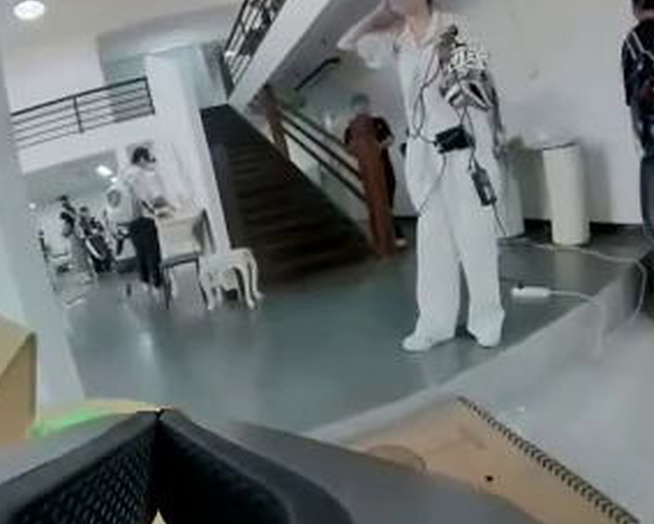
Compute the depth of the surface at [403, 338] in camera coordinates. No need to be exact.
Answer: 1.9 m
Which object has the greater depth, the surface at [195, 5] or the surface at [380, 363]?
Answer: the surface at [195, 5]
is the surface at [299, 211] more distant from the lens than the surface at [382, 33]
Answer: yes
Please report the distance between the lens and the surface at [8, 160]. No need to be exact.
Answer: 0.7 m
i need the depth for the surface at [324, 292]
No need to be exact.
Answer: 2.7 m
